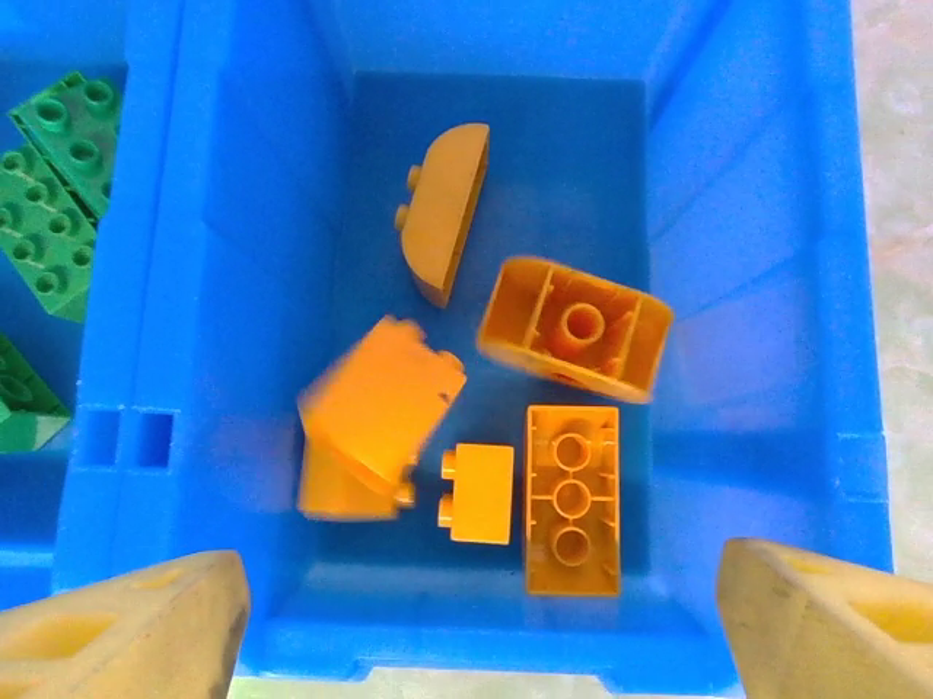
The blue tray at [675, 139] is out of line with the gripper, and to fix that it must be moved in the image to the left.
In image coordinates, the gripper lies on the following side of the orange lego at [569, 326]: left.
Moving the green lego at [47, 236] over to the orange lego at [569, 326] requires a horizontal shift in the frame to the right.
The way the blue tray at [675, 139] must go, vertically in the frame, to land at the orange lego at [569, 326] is down.
